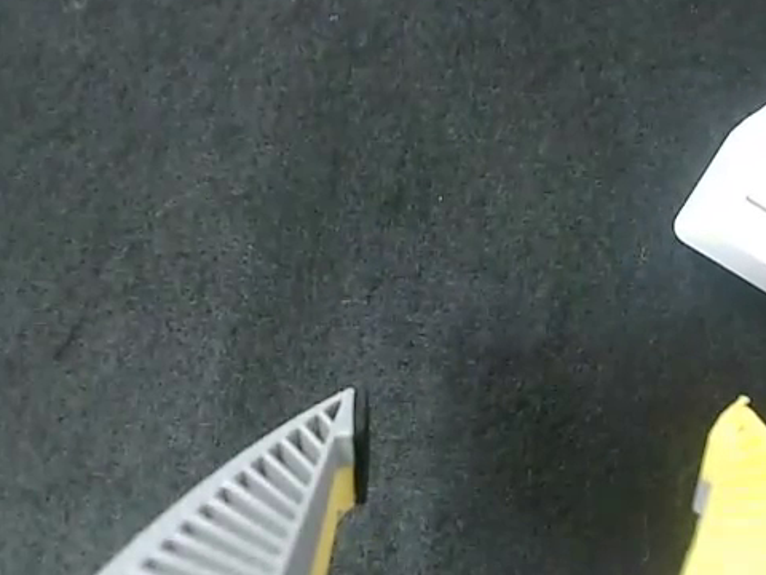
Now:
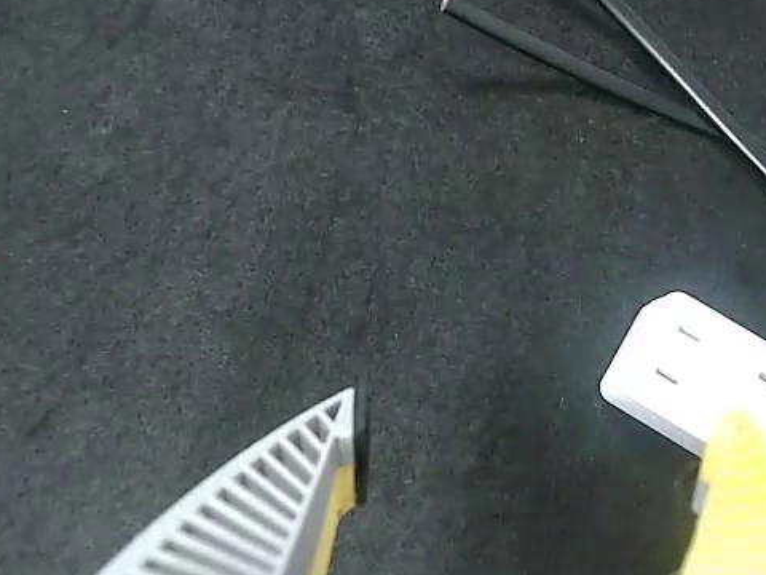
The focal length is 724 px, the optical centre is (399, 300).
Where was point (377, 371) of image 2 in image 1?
[423, 242]
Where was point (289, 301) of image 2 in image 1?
[313, 175]
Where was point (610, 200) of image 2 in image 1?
out of view
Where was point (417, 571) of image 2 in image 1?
[492, 457]
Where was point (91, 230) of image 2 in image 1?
[84, 123]
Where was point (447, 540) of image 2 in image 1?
[523, 421]
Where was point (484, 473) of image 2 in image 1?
[558, 344]
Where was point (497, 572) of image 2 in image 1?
[583, 450]
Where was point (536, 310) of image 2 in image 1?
[604, 147]
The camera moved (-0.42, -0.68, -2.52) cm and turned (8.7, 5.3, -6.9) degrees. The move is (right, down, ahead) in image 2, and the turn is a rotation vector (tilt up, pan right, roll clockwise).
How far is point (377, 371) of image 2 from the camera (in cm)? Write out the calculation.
In image 1: (423, 242)
Lens distortion: small
Without the rotation = (423, 242) rotated by (-8.7, -5.3, 6.9) degrees = (356, 351)
Shift in x = 356 − 377 = -21 px
Pixels from centre = 356 − 399 = -43 px
Depth = (focal length × move right − pixels from centre × move ahead) ÷ shift = (724 × (-0.42) − (-43) × (-2.52)) ÷ (-21) = (-304.08 − 108.36) ÷ (-21) = -412.44 ÷ (-21) = 19.6 cm
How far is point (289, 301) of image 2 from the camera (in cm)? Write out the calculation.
In image 1: (313, 175)
Lens distortion: small
Without the rotation = (313, 175) rotated by (-8.7, -5.3, 6.9) degrees = (255, 272)
Shift in x = 255 − 289 = -34 px
Pixels from centre = 255 − 399 = -144 px
Depth = (focal length × move right − pixels from centre × move ahead) ÷ shift = (724 × (-0.42) − (-144) × (-2.52)) ÷ (-34) = (-304.08 − 362.88) ÷ (-34) = -666.96 ÷ (-34) = 19.6 cm
